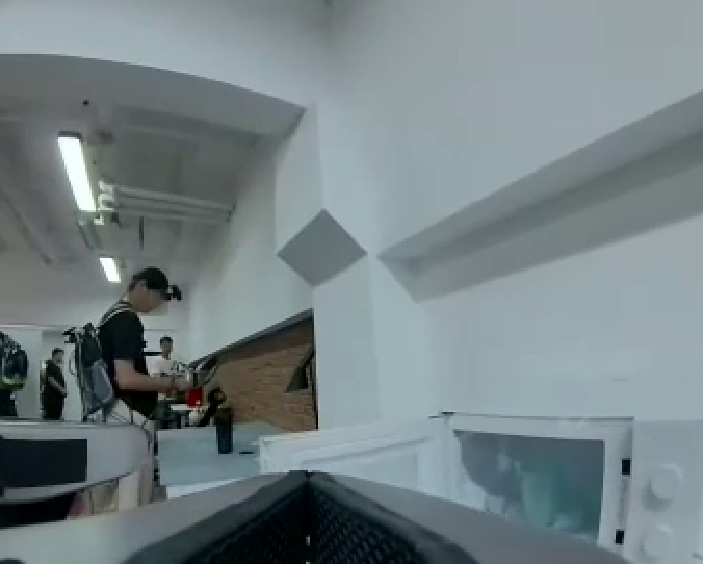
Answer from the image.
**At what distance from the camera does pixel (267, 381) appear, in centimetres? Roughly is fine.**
212 centimetres

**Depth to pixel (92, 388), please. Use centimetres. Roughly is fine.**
101 centimetres

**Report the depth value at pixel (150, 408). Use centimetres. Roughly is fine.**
123 centimetres

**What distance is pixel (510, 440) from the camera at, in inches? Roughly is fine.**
20 inches

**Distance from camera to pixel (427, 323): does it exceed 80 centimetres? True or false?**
True

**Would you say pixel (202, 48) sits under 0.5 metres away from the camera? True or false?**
False

